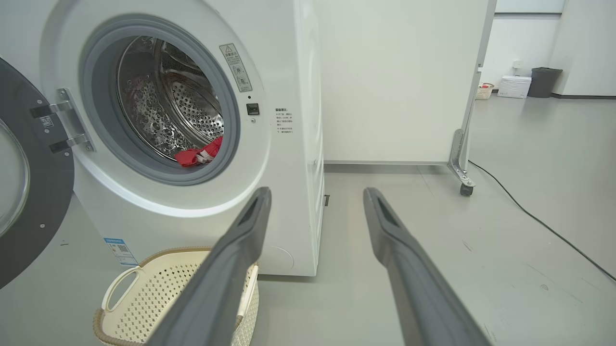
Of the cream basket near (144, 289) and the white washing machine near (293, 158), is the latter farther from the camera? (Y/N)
N

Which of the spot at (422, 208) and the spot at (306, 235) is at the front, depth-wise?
the spot at (306, 235)

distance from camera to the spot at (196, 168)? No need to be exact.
approx. 509 mm

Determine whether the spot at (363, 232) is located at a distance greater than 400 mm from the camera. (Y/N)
Y

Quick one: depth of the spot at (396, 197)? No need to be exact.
approx. 948 mm

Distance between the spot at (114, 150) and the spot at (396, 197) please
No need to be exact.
approx. 903 mm

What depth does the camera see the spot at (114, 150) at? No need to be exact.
approx. 500 mm

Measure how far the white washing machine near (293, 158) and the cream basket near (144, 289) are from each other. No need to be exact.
approx. 443 mm

